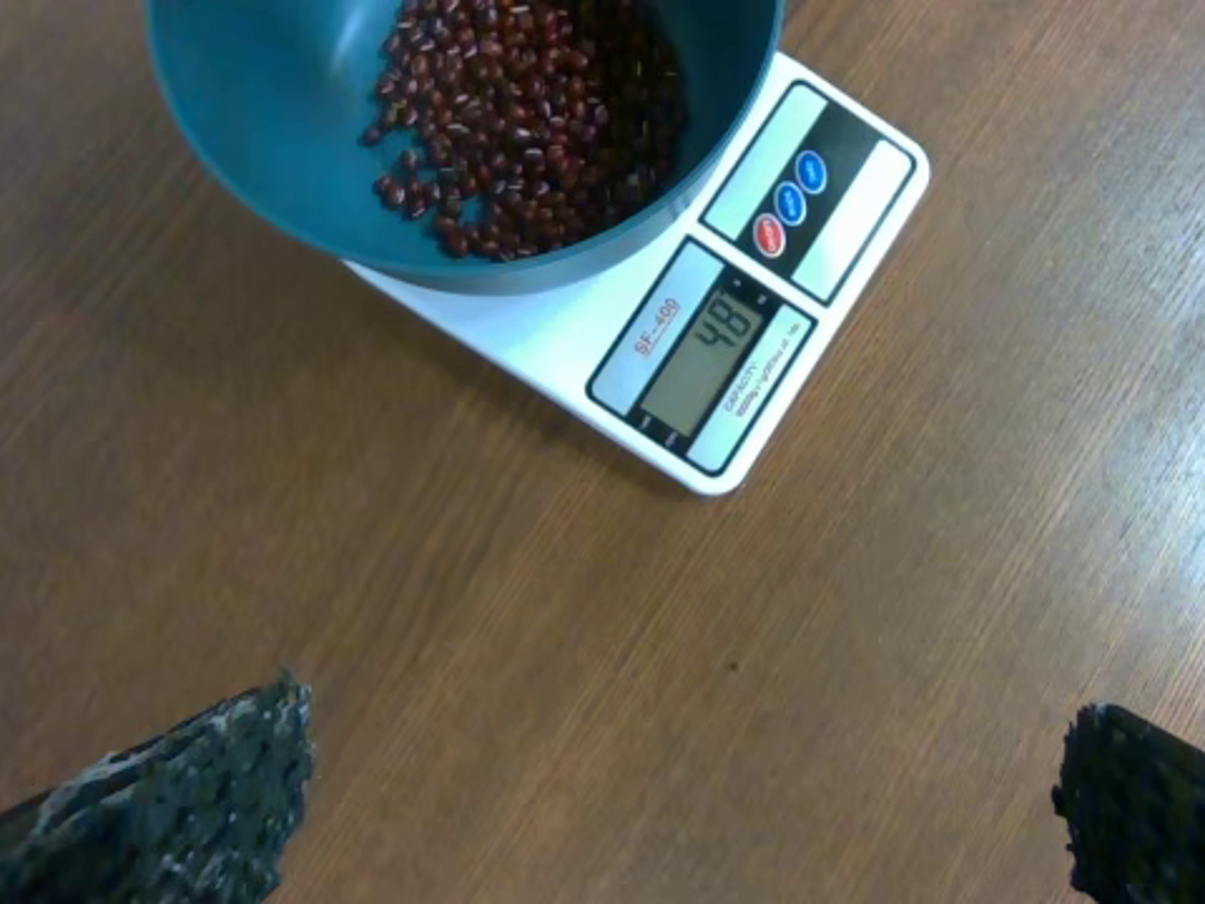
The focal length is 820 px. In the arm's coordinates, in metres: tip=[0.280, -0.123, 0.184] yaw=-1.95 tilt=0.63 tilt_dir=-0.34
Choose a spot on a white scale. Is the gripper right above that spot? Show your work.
White scale: at (674, 347)
Where the gripper would land: (708, 647)
Offset right in the image: about -0.013 m
Offset up in the image: about 0.103 m
Image right, in the arm's axes = (cos(yaw), sin(yaw)) = (cos(-1.95), sin(-1.95)) = (-0.370, -0.929)
Image up, in the arm's axes = (-sin(yaw), cos(yaw)) = (0.929, -0.370)
Move = offset right * image right + offset up * image up = -0.013 * (-0.370, -0.929) + 0.103 * (0.929, -0.370) = (0.100, -0.026) m
Goal = tip + move = (0.280, -0.123) + (0.100, -0.026) = (0.380, -0.149) m
Length of the move = sqrt(0.100^2 + (-0.026)^2) = 0.103 m
Lined up (within 0.02 m)? 0.103 >= 0.02, so no
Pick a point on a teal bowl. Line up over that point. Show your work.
Teal bowl: at (272, 64)
Where the gripper would land: (708, 647)
Offset right in the image: about -0.137 m
Offset up in the image: about 0.179 m
Image right, in the arm's axes = (cos(yaw), sin(yaw)) = (cos(-1.95), sin(-1.95)) = (-0.370, -0.929)
Image up, in the arm's axes = (-sin(yaw), cos(yaw)) = (0.929, -0.370)
Move = offset right * image right + offset up * image up = -0.137 * (-0.370, -0.929) + 0.179 * (0.929, -0.370) = (0.217, 0.061) m
Goal = tip + move = (0.280, -0.123) + (0.217, 0.061) = (0.497, -0.062) m
Length of the move = sqrt(0.217^2 + 0.061^2) = 0.225 m
Already lined up (within 0.02 m)? 0.225 >= 0.02, so no
